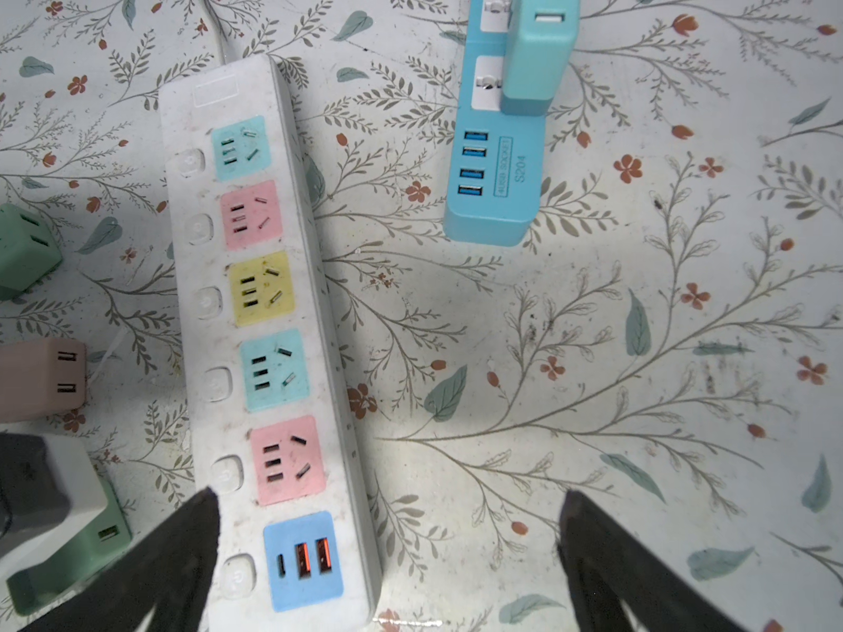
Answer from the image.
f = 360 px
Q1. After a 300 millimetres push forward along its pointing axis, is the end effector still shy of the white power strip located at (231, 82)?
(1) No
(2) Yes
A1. 1

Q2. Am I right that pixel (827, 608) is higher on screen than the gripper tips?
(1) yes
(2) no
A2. 2

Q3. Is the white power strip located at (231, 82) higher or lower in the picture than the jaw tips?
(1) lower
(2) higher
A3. 2

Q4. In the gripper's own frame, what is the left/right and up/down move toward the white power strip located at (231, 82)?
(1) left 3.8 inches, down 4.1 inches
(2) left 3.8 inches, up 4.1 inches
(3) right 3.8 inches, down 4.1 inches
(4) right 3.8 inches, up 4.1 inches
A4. 2

